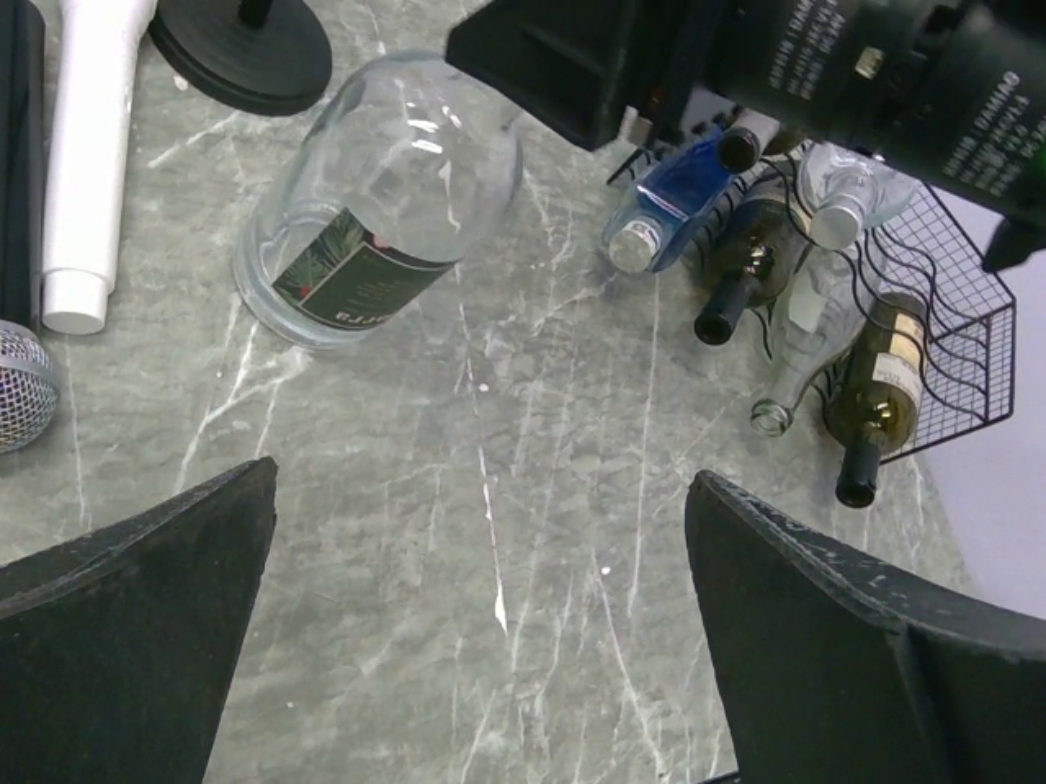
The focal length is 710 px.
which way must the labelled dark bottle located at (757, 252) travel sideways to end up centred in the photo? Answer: Left.
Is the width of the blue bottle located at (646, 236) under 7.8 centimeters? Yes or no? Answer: Yes.
